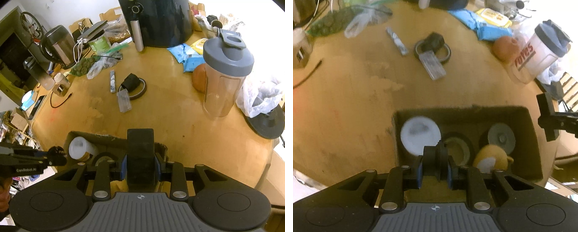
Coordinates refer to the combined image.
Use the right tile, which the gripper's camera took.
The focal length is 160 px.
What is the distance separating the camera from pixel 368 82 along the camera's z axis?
29.5cm

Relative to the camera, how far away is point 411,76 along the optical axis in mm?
319

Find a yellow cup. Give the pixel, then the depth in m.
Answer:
[491,158], 0.209 m

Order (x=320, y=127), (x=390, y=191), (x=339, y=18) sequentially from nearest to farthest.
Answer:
(x=390, y=191) → (x=320, y=127) → (x=339, y=18)

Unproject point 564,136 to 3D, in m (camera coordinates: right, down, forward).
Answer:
(0.532, 0.078, 0.477)

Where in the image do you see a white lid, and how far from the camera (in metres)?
(419, 136), 0.207 metres

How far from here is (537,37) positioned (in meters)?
0.26

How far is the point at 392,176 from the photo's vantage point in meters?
0.09

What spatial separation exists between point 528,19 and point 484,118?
0.49 meters

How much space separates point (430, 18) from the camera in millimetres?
424

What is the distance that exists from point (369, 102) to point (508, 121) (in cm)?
27.8

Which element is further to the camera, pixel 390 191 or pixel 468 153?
pixel 468 153

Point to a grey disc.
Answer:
(501, 139)

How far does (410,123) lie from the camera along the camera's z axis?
0.21 m

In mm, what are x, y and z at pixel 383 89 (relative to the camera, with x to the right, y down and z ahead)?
(-102, -53, 295)

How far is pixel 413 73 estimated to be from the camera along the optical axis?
0.32 meters

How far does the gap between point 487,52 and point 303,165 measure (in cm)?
51.8

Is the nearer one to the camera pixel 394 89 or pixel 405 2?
pixel 394 89

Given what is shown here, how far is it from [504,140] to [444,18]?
414 millimetres

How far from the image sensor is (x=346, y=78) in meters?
0.29
